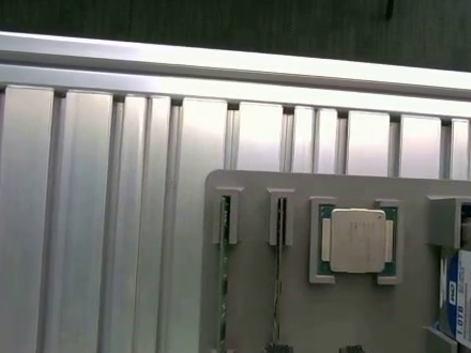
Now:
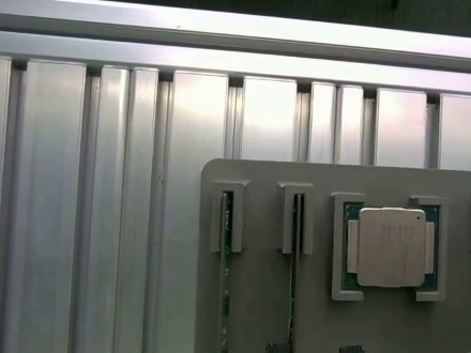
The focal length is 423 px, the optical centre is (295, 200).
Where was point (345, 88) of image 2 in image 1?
[322, 111]
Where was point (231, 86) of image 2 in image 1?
[229, 109]
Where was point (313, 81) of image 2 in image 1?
[296, 106]
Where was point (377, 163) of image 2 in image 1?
[348, 172]
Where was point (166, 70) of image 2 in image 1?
[177, 97]
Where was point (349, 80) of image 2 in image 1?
[325, 105]
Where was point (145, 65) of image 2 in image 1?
[160, 94]
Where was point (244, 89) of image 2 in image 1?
[240, 112]
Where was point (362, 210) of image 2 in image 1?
[334, 210]
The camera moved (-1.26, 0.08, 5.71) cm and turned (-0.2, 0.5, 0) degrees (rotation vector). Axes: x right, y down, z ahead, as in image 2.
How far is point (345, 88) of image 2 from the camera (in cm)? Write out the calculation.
Same point in image 1: (322, 111)
Lens distortion: small
With the camera's turn undone = (322, 111) rotated by (0.2, -0.5, 0) degrees = (318, 110)
Disparity in x = 318 - 345 = -27 px
Pixels from centre = 318 - 295 = 23 px
Depth = (focal length * move right - pixels from centre * move ahead) / disparity = (423 * (-1.26) - 23 * 5.71) / (-27) = (-532.98 - 131.33) / (-27) = -664.31 / (-27) = 24.6 cm
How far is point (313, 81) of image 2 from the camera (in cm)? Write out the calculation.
Same point in image 1: (296, 106)
Lens distortion: small
With the camera's turn undone = (296, 106) rotated by (0.2, -0.5, 0) degrees = (292, 104)
Disparity in y = 104 - 81 = 23 px
Pixels from centre = 104 - 200 = -96 px
Depth = (focal length * move down - pixels from centre * move ahead) / disparity = (423 * 0.08 - (-96) * 5.71) / 23 = (33.84 - (-548.16)) / 23 = 582 / 23 = 25.3 cm
